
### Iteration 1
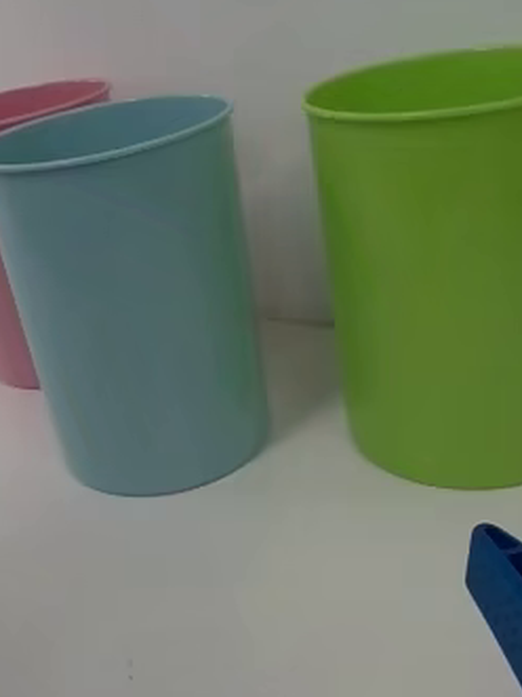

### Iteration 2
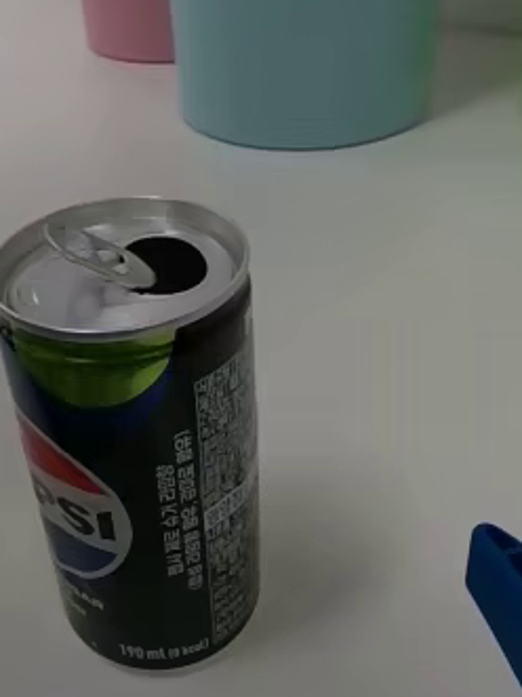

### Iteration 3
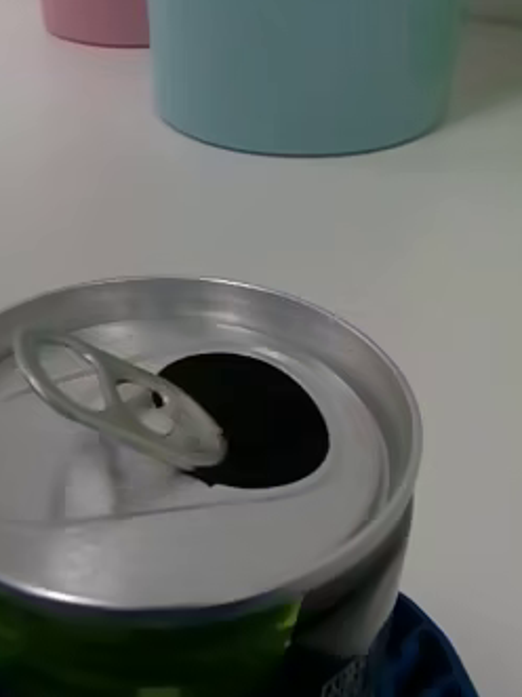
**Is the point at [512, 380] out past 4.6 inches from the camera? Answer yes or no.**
yes

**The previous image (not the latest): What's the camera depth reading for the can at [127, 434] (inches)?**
As far as I can tell, the can at [127, 434] is 6 inches from the camera.

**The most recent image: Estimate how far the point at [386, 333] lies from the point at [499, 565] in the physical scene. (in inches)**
The actual distance between the point at [499, 565] and the point at [386, 333] is close to 4 inches.

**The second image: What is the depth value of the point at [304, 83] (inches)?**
Looking through the camera, the point at [304, 83] is about 17 inches away.

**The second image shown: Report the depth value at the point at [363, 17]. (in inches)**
Looking through the camera, the point at [363, 17] is about 16 inches away.

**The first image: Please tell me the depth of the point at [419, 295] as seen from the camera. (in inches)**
The distance between the camera and the point at [419, 295] comes out to 18 inches.

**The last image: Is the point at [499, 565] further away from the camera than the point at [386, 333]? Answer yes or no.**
no

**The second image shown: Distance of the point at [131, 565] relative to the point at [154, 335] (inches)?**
The distance separating the point at [154, 335] and the point at [131, 565] is roughly 2 inches.

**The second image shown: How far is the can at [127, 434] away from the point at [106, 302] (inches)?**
From the can at [127, 434] to the point at [106, 302] it is 1 inch.

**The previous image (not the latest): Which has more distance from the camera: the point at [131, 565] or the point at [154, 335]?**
Of the point at [154, 335] and the point at [131, 565], the camera is farther from the point at [131, 565].

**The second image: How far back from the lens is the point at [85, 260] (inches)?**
In camera coordinates, the point at [85, 260] has a depth of 6 inches.

